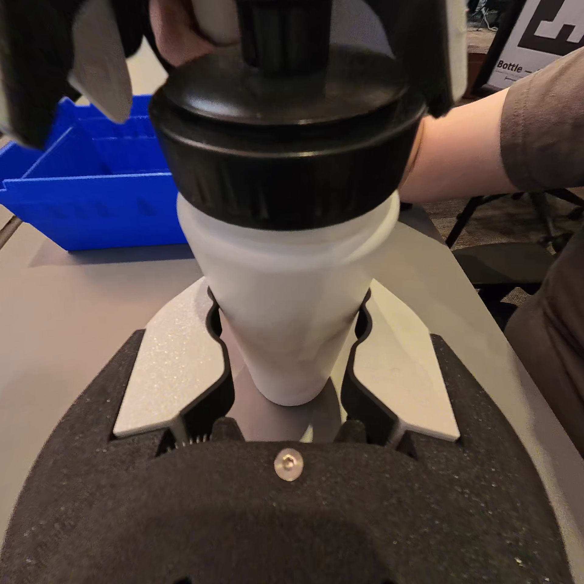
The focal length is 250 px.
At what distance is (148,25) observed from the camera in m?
0.101

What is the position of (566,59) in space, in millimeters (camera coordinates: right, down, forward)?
(232, -197, 207)

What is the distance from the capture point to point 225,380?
0.232 feet

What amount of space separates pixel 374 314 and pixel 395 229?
0.281 meters

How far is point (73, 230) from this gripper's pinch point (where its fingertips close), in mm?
295

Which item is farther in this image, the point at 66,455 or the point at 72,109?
the point at 72,109

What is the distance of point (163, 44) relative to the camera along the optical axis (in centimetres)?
10.3

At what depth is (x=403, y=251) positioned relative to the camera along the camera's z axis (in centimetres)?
31.5

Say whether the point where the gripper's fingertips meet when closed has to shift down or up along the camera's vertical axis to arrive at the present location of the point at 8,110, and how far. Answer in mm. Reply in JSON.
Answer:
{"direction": "up", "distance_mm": 25}

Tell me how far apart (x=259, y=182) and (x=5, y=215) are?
525 millimetres

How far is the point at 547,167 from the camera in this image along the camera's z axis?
0.227 metres

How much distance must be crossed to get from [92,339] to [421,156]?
0.413 m

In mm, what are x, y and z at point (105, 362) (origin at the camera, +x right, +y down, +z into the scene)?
(-178, 67, 233)

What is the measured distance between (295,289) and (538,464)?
25.8 centimetres

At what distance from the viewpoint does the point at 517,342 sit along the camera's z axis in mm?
335

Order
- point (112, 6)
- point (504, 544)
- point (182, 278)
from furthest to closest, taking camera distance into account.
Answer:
point (182, 278)
point (112, 6)
point (504, 544)

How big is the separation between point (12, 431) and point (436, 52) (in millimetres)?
343

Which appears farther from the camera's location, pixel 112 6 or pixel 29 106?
pixel 112 6

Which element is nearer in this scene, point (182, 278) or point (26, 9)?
point (26, 9)

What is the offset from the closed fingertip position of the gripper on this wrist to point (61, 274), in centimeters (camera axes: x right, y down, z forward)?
(-27.5, -1.3, 14.9)

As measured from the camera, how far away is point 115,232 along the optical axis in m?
0.291

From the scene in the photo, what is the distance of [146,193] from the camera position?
0.811ft

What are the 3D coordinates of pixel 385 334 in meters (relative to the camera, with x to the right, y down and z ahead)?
(0.034, 0.015, 0.088)

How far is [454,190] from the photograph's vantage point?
29.6 cm

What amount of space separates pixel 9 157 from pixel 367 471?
0.424 meters

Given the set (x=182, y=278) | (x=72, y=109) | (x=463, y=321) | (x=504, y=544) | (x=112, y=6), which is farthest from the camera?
(x=72, y=109)

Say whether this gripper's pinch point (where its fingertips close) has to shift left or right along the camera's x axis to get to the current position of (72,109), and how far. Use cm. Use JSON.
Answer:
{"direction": "left", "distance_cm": 30.8}
